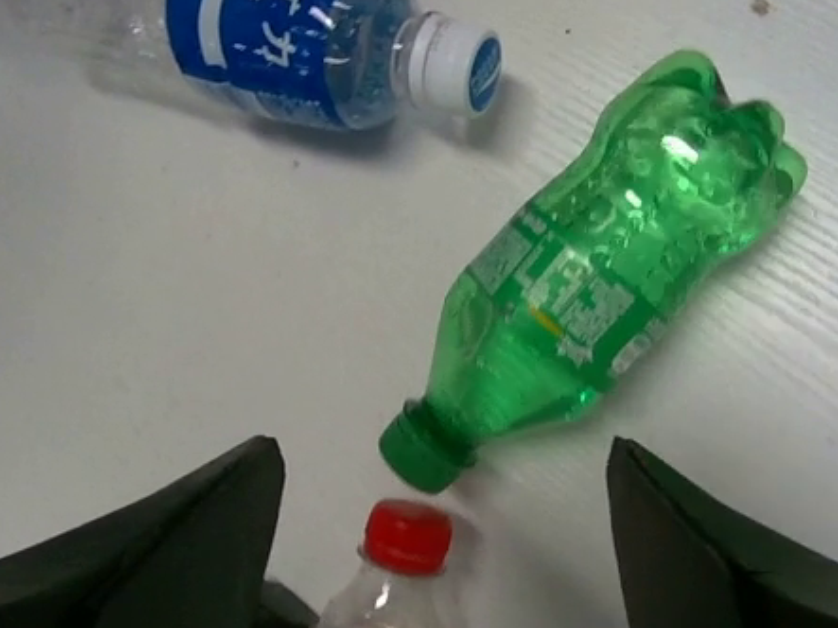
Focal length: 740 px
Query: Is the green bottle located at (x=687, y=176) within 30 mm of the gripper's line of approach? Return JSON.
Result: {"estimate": false}
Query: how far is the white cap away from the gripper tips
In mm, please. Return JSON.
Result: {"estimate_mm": 149}
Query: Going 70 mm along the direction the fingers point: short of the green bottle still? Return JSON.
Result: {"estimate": true}
